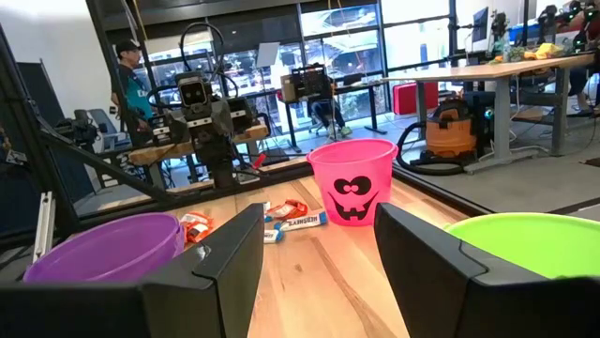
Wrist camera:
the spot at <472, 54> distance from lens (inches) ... 139.0
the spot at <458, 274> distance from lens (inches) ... 2.5
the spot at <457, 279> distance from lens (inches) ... 2.5
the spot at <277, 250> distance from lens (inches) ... 18.7
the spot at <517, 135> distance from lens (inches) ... 125.2
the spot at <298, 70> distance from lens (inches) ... 169.8
